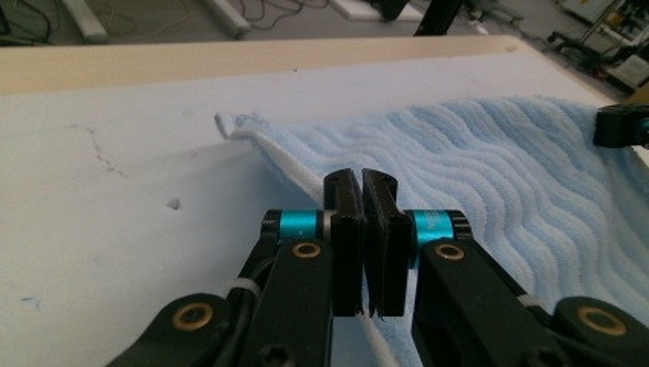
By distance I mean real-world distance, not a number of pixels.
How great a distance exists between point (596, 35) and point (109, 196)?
168.54 inches

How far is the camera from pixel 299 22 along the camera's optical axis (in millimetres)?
1778

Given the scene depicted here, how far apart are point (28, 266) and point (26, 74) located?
0.121 metres

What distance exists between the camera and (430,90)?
0.301m

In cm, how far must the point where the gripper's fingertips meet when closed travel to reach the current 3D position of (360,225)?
3.4

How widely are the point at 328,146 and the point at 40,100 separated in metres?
0.152

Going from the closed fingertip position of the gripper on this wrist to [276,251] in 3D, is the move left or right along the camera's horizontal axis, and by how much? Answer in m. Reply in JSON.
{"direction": "left", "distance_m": 0.021}

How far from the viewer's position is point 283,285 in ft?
0.203

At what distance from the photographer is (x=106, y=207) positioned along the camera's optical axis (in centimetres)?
14.3

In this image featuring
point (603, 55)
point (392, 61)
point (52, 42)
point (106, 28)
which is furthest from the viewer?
point (603, 55)

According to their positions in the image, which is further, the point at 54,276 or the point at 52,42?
the point at 52,42

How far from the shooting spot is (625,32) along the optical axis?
3099 mm

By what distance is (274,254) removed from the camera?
3.12 inches

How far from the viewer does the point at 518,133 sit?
21.9cm

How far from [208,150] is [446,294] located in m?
0.151

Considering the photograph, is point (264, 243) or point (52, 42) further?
point (52, 42)

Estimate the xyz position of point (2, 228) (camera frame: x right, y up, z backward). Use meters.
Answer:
(-0.123, -0.017, -0.126)

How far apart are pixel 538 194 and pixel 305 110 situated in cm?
15.6

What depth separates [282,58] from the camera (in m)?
0.266

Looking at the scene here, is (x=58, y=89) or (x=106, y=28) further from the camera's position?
(x=106, y=28)

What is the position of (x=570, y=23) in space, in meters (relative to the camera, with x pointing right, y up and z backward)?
(2.516, 1.642, -3.378)

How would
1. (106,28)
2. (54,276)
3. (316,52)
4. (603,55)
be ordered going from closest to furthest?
1. (54,276)
2. (316,52)
3. (106,28)
4. (603,55)

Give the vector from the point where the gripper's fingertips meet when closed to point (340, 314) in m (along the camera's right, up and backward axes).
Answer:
(-0.006, -0.025, 0.030)

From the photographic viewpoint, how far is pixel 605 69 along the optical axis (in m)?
2.714

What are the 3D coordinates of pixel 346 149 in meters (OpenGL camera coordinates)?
(0.013, 0.020, -0.195)

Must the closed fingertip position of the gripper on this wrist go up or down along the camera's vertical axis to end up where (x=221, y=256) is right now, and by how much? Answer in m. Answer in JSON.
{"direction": "down", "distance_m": 0.024}

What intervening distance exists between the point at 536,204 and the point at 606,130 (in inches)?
2.91
